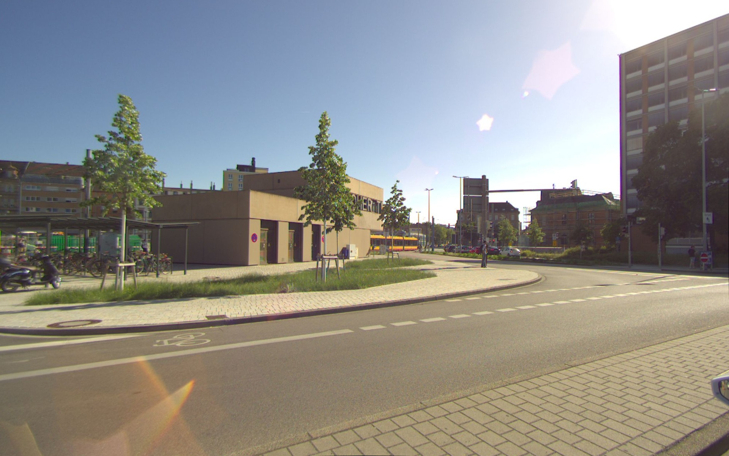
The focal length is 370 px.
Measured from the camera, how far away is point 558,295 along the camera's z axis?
10.1m

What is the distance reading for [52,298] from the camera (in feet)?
32.9

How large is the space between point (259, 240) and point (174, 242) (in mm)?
6470

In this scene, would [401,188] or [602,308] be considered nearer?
[602,308]

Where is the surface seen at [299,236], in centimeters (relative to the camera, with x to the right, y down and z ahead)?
(-517, 39, 2859)

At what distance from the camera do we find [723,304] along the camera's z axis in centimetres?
850

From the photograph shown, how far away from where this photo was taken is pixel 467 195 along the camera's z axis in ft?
87.0

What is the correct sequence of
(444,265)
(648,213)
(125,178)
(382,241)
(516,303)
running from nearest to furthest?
(516,303)
(125,178)
(444,265)
(648,213)
(382,241)

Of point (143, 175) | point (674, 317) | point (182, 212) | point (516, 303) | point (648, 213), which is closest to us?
point (674, 317)

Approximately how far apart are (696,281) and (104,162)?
20601 millimetres

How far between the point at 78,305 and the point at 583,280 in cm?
1596

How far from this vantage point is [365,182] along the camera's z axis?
39.1 metres

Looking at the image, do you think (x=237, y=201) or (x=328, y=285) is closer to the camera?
(x=328, y=285)

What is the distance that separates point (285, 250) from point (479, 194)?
14330mm

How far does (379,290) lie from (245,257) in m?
14.4

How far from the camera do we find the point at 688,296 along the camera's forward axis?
31.9 ft

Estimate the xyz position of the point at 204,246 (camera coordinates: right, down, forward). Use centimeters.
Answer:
(-1078, 97, 2467)

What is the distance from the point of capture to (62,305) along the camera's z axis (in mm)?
8730

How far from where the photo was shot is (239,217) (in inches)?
921

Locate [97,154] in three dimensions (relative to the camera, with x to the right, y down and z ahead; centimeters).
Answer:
(-817, -220, 1131)

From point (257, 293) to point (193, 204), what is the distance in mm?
17109

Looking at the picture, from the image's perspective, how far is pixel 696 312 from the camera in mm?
7655

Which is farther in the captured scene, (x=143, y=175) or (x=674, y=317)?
(x=143, y=175)
